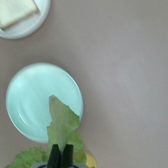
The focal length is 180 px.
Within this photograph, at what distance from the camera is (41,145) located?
496mm

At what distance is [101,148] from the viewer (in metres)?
0.482

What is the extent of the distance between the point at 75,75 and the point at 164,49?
227 mm

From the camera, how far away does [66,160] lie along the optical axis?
12.9 cm

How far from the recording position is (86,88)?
48.0cm

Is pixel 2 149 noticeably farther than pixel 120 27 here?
Yes

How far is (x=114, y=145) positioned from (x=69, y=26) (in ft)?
1.085

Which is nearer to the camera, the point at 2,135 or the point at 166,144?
the point at 166,144

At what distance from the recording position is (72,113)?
17.2 centimetres

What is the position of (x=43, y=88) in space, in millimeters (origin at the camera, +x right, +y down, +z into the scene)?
(-105, 13, 480)

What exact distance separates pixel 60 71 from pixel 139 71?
0.652 feet

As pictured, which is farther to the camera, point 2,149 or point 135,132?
point 2,149

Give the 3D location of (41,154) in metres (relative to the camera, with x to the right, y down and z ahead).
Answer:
(-0.040, 0.065, 0.167)

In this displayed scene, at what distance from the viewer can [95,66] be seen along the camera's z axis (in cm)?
47.5

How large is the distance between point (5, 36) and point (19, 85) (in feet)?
0.431

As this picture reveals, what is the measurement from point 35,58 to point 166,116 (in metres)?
0.367

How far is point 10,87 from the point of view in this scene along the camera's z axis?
468 mm

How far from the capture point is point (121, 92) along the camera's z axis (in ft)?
1.551

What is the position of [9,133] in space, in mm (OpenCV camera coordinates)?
(-209, 137, 502)

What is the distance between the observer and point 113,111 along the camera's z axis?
47.6 centimetres

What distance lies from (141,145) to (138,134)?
0.094ft
